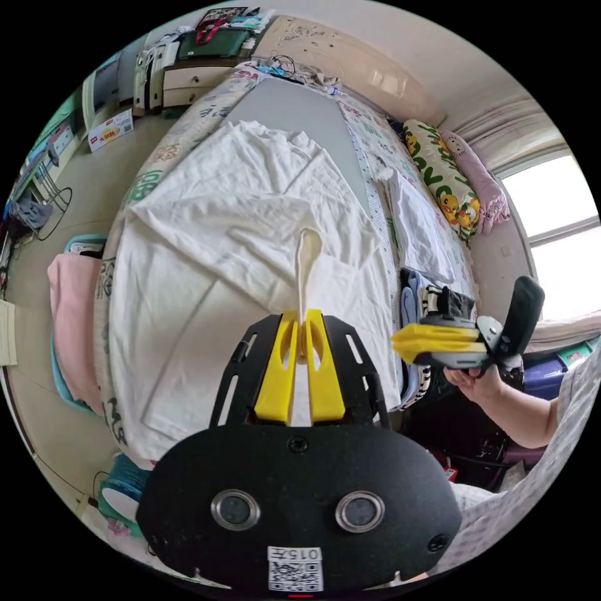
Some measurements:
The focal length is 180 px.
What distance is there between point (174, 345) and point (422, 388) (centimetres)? Best guess: 53.9 centimetres.
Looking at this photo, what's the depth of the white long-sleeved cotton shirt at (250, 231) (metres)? Roughly 0.261 metres from the viewpoint.
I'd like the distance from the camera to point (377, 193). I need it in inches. Maybe 18.2 inches.
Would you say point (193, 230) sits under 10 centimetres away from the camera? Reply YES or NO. NO
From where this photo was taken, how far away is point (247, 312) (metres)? Roughly 0.243 metres.
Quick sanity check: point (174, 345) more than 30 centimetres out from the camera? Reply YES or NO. NO
